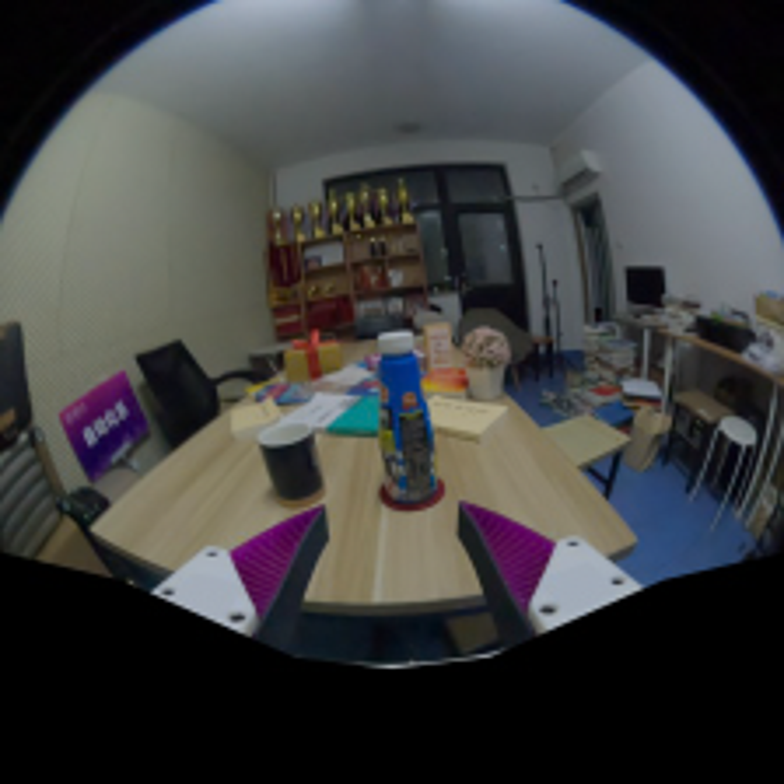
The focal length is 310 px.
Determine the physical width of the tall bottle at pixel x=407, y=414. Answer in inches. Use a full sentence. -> The real width of the tall bottle at pixel x=407, y=414 is roughly 2.2 inches.
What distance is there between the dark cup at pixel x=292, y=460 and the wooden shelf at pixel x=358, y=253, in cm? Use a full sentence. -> The dark cup at pixel x=292, y=460 and the wooden shelf at pixel x=358, y=253 are 335.3 centimetres apart.
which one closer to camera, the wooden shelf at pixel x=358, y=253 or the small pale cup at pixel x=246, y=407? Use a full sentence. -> When the wooden shelf at pixel x=358, y=253 and the small pale cup at pixel x=246, y=407 are compared by distance to the camera, the closer is the small pale cup.
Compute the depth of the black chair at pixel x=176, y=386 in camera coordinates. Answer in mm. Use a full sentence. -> From the viewpoint of this photo, the black chair at pixel x=176, y=386 is 1438 millimetres away.
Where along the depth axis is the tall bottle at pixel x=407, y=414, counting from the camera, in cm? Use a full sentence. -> The camera sees the tall bottle at pixel x=407, y=414 at a depth of 34.4 centimetres.
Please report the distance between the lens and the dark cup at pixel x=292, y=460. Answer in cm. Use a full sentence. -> The dark cup at pixel x=292, y=460 lies at roughly 37.4 centimetres from the camera.
